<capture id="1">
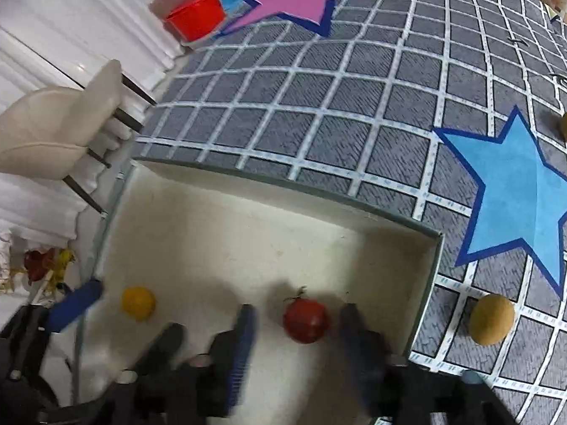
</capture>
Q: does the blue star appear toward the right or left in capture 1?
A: Right
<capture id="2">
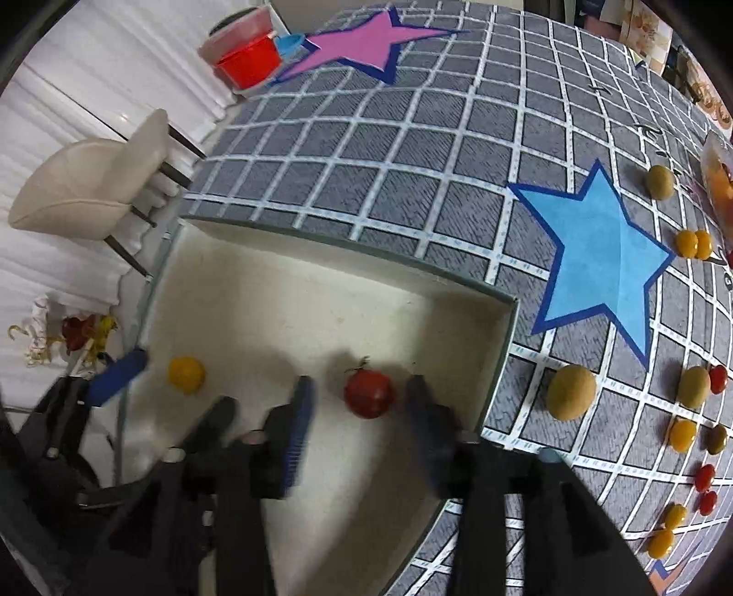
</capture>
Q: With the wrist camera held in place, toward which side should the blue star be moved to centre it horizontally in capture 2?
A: Left
